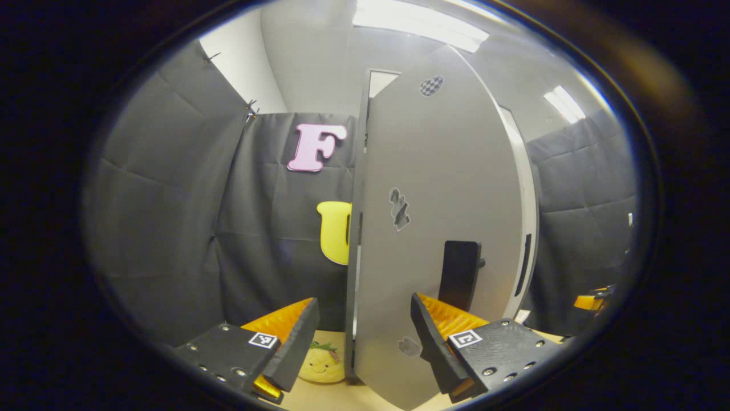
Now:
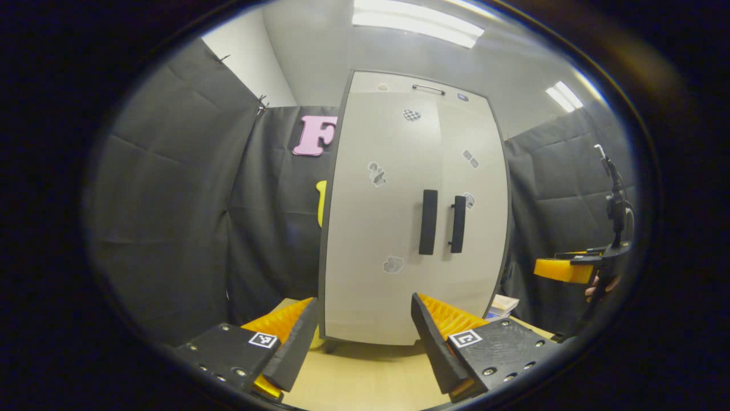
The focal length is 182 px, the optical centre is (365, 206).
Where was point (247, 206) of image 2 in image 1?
[237, 231]
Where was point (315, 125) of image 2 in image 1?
[313, 135]
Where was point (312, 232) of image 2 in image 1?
[316, 262]
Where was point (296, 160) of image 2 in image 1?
[291, 177]
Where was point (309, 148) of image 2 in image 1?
[306, 162]
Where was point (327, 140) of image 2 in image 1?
[327, 153]
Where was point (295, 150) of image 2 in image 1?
[290, 166]
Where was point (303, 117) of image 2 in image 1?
[298, 126]
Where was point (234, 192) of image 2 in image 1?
[221, 214]
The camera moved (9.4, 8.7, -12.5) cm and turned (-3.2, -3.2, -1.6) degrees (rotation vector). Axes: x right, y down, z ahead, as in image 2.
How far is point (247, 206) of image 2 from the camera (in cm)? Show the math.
In image 1: (237, 231)
Lens distortion: too large to triangulate
Depth ≈ 93.7 cm
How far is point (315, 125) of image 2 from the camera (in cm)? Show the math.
In image 1: (313, 135)
Lens distortion: too large to triangulate
Depth ≈ 112.4 cm
